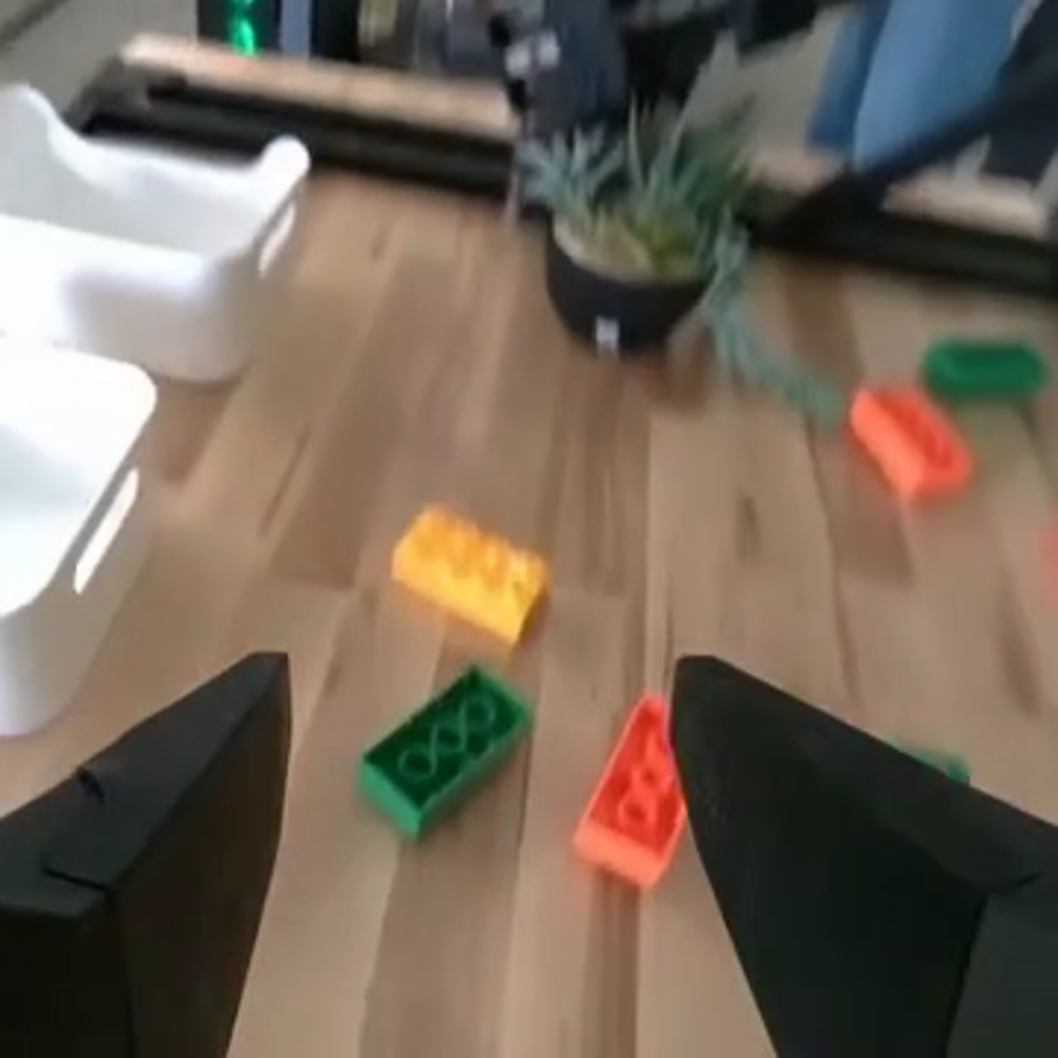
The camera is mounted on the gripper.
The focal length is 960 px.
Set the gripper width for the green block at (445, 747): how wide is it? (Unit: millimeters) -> 35 mm.
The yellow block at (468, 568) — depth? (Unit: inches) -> 16.3 in.
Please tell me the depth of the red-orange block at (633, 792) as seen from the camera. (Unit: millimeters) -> 347 mm.
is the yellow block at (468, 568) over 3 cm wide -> Yes.
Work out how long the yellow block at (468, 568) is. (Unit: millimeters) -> 70 mm.
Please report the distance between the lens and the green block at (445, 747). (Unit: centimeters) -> 35.7 cm.
